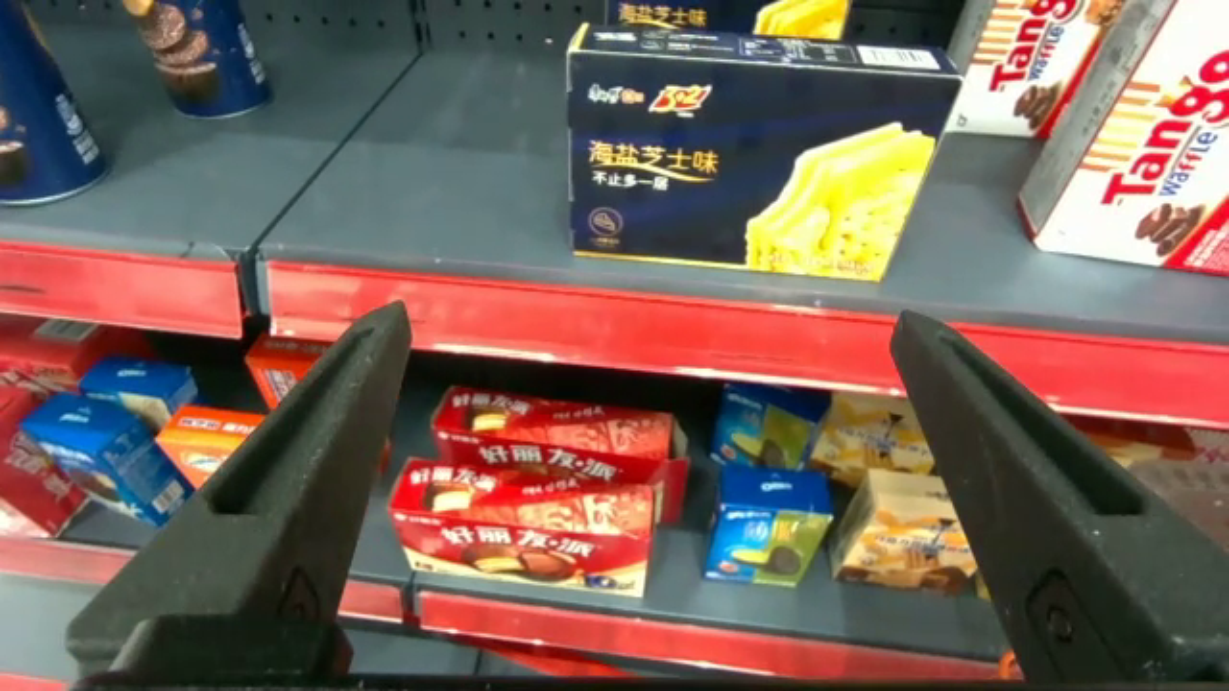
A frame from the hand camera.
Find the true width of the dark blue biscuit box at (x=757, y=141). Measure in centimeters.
9.1 cm
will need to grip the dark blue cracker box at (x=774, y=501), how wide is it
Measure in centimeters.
8.2 cm
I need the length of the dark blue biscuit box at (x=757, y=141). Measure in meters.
0.137 m
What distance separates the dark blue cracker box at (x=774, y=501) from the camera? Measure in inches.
18.5 in
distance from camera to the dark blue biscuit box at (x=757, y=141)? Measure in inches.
9.5 in
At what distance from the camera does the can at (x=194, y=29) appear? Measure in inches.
13.8 in
